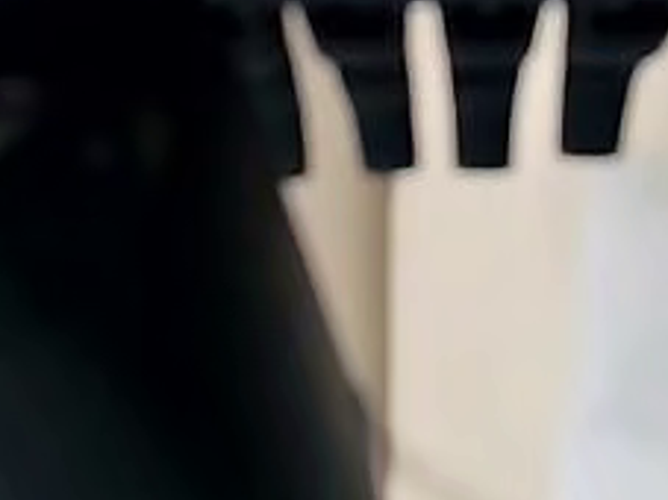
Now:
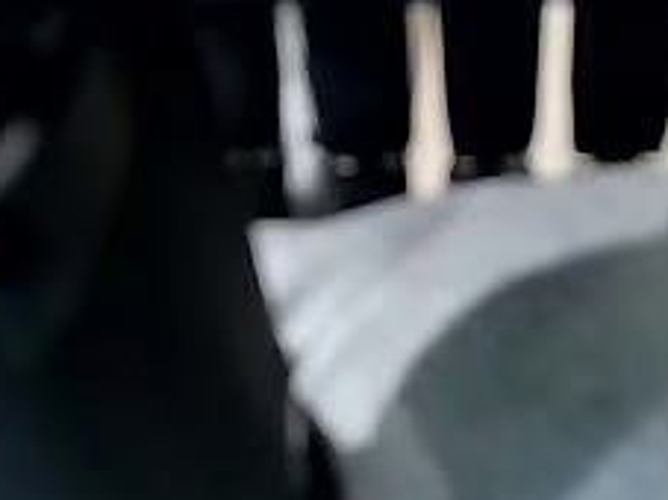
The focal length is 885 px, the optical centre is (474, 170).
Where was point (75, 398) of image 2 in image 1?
on the gripper
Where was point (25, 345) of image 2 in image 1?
on the gripper
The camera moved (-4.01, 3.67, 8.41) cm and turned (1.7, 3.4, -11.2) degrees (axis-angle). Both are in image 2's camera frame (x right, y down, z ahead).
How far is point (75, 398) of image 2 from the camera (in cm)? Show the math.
Same point in image 1: it moves with the camera, so can't triangulate
Depth: about 5.5 cm
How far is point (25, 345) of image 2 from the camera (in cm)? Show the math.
Same point in image 1: it moves with the camera, so can't triangulate
Depth: about 5.2 cm
